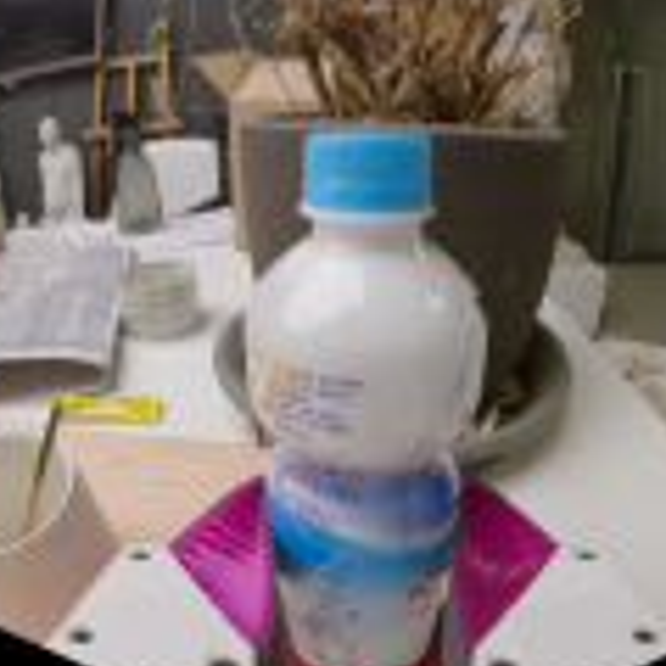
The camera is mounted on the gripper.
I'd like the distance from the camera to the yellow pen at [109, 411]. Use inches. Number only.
13.4

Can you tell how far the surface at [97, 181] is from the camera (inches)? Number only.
88.3

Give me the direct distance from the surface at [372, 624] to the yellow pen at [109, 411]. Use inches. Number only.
11.0

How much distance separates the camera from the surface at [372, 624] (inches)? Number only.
4.9

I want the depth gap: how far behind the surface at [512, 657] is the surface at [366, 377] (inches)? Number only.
1.0

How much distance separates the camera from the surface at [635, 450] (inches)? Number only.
11.6

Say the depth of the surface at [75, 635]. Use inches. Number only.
2.7

